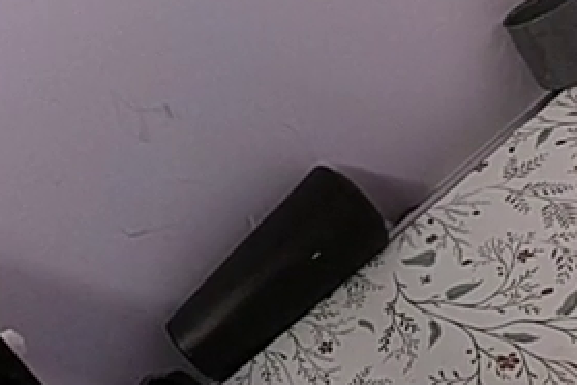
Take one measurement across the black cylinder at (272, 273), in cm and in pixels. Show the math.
Real size ≈ 8.4 cm
Edge pixels: (241, 243), (309, 310)
Size in the image = √((309 − 241)² + (310 − 243)²) = 95 px
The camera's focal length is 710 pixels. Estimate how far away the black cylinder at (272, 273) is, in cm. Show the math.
Distance = focal length × real size ÷ size in the image = 710 × 8.4 ÷ 95 = 62.8 cm
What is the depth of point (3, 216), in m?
0.53
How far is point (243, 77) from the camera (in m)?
0.61
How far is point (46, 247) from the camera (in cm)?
55.4
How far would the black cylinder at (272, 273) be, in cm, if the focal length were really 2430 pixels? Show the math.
Distance = focal length × real size ÷ size in the image = 2430 × 8.4 ÷ 95 = 214.9 cm
